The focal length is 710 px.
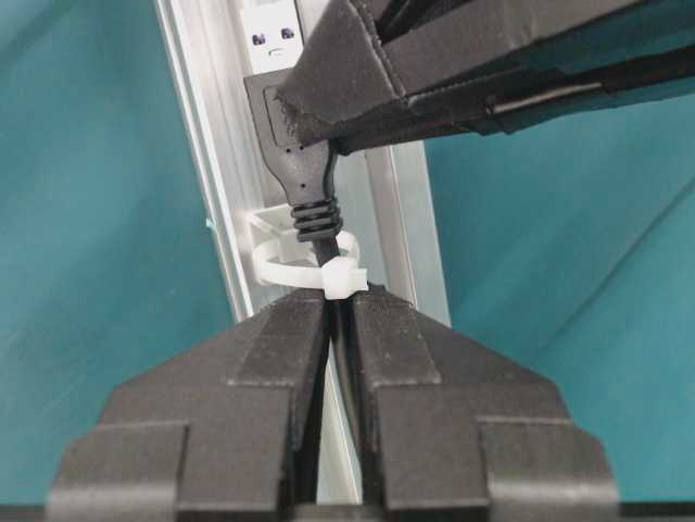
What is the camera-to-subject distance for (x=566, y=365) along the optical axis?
27.0 centimetres

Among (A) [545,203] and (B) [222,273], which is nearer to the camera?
(B) [222,273]

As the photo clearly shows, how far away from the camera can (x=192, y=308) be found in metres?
0.211

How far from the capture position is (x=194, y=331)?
0.698 feet

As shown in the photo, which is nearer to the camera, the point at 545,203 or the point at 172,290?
the point at 172,290

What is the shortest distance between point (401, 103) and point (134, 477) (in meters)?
0.061

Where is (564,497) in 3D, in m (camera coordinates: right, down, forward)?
(0.024, 0.025, 0.078)

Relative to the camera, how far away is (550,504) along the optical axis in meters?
0.078

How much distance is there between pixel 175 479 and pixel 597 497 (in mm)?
47

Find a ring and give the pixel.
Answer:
(327, 266)

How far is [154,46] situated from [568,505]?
0.160 meters

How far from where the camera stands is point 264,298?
19.0 centimetres

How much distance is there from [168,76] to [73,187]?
1.56 inches

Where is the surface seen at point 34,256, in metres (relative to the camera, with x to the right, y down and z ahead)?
(-0.084, -0.004, 0.191)

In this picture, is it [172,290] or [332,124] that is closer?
[332,124]

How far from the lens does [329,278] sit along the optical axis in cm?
13.5

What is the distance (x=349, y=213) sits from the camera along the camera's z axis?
0.193 m

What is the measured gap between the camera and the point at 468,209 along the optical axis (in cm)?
23.7
